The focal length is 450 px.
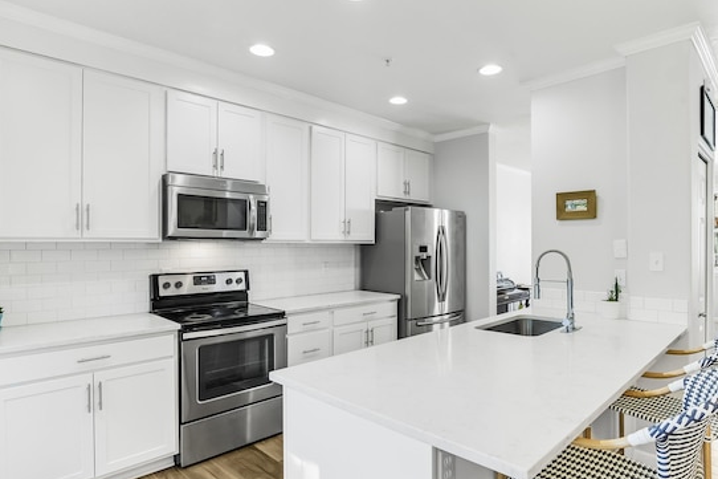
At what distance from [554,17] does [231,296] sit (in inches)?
112

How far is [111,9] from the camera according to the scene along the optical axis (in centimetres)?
241

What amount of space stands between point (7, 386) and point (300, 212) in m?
2.17

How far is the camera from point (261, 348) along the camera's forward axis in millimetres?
3104

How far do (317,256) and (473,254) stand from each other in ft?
5.38

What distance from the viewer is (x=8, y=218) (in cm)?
240

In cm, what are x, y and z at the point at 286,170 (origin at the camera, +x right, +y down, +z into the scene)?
(-58, -56, 365)

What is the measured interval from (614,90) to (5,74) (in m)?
3.58

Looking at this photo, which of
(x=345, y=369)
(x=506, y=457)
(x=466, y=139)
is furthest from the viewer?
(x=466, y=139)

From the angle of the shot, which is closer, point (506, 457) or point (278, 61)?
point (506, 457)

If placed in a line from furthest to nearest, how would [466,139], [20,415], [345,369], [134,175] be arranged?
1. [466,139]
2. [134,175]
3. [20,415]
4. [345,369]

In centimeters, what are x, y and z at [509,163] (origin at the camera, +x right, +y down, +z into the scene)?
(229, -114, 675)

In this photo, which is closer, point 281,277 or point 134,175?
point 134,175

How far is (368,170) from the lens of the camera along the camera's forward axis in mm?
4289

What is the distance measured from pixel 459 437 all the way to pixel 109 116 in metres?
2.67

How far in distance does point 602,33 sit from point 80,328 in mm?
3440

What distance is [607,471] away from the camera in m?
1.45

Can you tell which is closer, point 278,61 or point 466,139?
point 278,61

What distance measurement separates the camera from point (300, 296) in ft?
13.1

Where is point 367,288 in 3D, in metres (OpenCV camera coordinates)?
(0.09, 0.49, 4.48)

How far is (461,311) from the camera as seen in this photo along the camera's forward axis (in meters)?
4.60

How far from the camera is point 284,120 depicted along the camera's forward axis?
3633 millimetres

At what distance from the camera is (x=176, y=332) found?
2.71 meters
